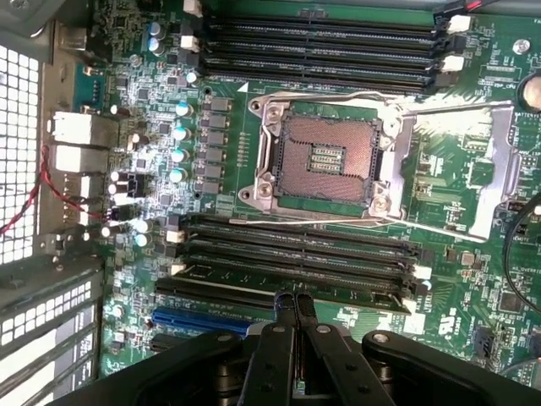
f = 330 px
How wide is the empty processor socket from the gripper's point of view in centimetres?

5.6 cm

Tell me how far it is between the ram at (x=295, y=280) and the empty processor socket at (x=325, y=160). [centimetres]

7.6 cm

